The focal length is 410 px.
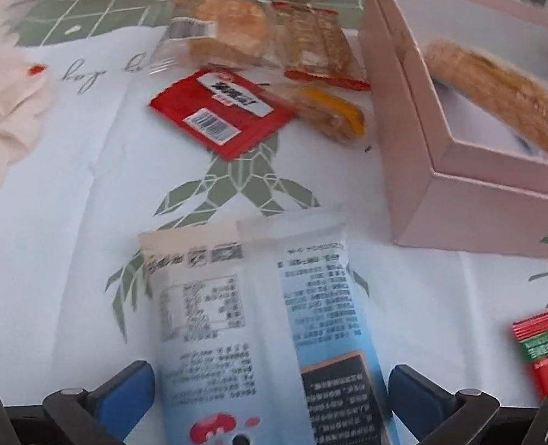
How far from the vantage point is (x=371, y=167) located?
0.215 m

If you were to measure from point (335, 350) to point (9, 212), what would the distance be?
188mm

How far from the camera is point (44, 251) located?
182mm

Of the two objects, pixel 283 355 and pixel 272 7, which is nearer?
pixel 283 355

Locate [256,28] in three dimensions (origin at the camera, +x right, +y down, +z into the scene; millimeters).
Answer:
(-11, -128, 245)

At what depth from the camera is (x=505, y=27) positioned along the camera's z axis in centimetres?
26.3

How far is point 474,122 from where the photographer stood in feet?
0.793

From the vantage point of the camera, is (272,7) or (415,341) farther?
(272,7)

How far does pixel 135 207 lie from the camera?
7.73 inches

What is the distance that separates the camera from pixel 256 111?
23.0cm

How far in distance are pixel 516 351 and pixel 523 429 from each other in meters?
0.100

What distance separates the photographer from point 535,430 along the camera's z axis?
6.5cm

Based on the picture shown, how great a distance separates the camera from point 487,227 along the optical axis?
16.9 cm

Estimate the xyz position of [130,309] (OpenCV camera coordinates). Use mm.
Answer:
(-62, 37, 166)

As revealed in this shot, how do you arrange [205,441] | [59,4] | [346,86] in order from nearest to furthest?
[205,441] → [346,86] → [59,4]

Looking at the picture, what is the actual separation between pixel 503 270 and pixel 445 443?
0.142m

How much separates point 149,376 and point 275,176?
118 millimetres
